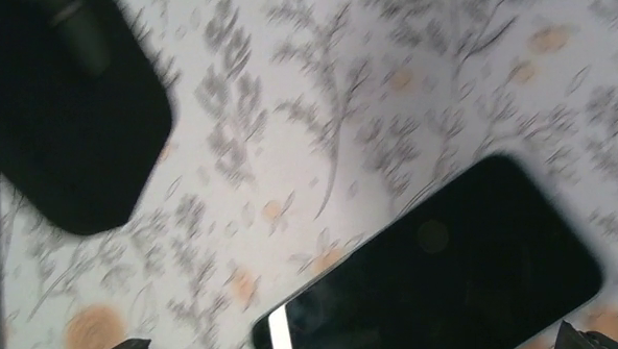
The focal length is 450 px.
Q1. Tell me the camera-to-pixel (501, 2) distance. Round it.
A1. roughly 0.20 metres

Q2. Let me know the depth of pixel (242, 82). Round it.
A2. roughly 0.24 metres

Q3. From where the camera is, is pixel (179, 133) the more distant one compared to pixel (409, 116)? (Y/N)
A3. Y

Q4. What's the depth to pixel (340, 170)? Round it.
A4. roughly 0.22 metres

